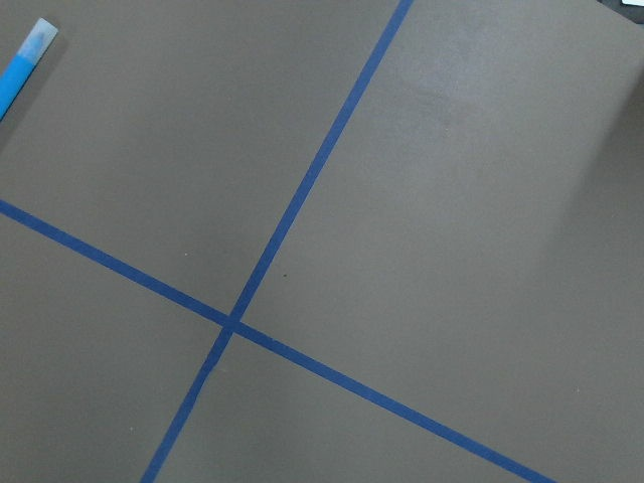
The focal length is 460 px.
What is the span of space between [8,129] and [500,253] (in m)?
0.427

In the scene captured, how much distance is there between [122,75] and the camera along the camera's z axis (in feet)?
1.269

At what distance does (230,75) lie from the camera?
392 millimetres

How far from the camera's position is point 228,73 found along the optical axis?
392mm

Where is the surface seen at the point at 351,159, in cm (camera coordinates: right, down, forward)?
(2.5, -6.9, 39.8)

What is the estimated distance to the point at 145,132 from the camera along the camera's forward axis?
38.8 cm

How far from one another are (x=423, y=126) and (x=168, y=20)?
233 millimetres

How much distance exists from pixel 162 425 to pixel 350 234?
0.224 m

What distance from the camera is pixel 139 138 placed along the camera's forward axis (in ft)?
1.271

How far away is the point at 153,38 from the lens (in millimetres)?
388

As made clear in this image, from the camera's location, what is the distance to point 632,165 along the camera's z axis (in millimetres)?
412

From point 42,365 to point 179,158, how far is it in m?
0.205

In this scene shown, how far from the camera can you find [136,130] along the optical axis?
387 millimetres

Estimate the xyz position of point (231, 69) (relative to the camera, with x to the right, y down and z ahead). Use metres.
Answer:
(-0.076, -0.143, 0.392)

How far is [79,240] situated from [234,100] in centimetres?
17.4

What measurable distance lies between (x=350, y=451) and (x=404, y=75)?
326mm

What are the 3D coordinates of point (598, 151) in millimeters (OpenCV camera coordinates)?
(245, -78, 411)

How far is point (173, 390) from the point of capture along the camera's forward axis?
15.29 inches
